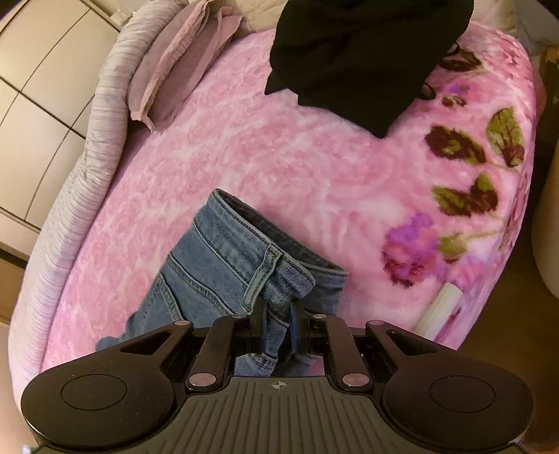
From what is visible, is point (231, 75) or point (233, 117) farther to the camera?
point (231, 75)

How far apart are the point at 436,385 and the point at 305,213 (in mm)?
217

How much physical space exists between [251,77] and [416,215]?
455mm

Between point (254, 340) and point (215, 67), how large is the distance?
758 millimetres

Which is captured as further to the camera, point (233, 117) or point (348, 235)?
point (233, 117)

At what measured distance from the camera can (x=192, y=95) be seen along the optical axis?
601 millimetres

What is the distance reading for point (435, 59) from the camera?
191mm

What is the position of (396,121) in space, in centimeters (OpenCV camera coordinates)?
(12.1, -12.7, 23.3)

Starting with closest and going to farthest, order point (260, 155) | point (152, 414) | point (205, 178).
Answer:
point (152, 414)
point (260, 155)
point (205, 178)

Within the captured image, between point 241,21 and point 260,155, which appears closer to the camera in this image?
point 260,155

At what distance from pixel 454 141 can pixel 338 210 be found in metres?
0.133

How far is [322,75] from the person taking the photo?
25.2 centimetres

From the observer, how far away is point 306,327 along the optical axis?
10.0 centimetres

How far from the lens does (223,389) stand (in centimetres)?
5.4

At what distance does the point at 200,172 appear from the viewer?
411 millimetres

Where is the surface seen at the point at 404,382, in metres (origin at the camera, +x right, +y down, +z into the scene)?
(0.031, 0.034, 0.052)

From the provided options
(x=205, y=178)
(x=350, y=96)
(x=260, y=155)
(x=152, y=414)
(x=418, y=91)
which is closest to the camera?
(x=152, y=414)

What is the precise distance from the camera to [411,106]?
0.743 feet

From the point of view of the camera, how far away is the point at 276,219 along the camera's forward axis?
273 mm

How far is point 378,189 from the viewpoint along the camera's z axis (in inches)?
8.65

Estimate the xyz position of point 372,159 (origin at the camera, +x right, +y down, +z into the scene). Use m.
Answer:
(0.090, -0.081, 0.235)

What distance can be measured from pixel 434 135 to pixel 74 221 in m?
0.868

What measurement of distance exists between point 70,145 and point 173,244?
1956 millimetres
